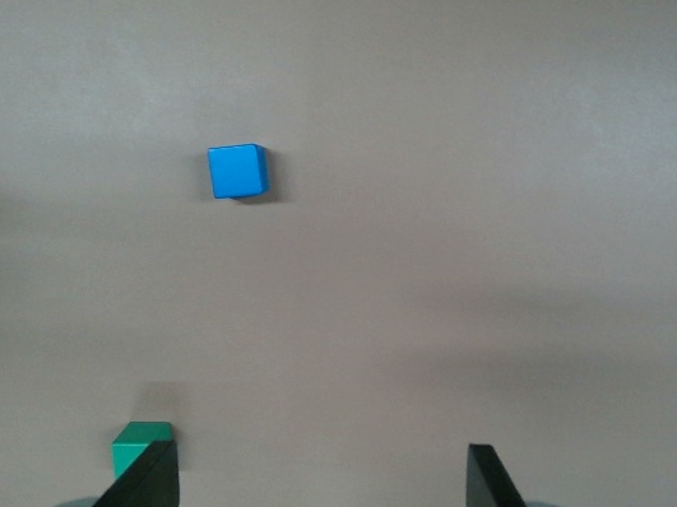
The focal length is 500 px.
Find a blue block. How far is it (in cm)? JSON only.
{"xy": [239, 173], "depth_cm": 48.6}
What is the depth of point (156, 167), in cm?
53.0
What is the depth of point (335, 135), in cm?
52.7
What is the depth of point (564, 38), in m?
0.512
